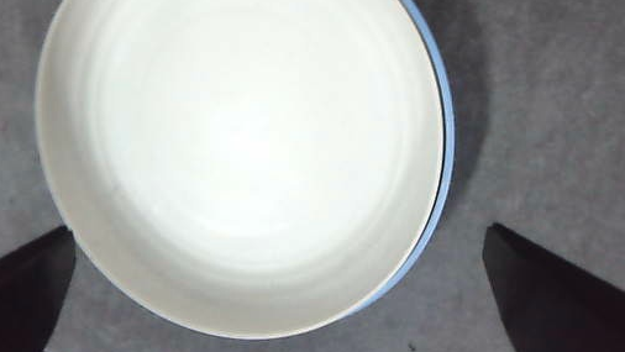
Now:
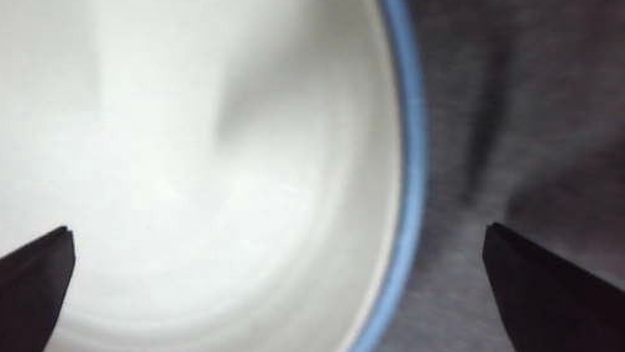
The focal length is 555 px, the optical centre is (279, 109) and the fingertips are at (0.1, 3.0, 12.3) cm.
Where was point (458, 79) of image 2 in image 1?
[468, 110]
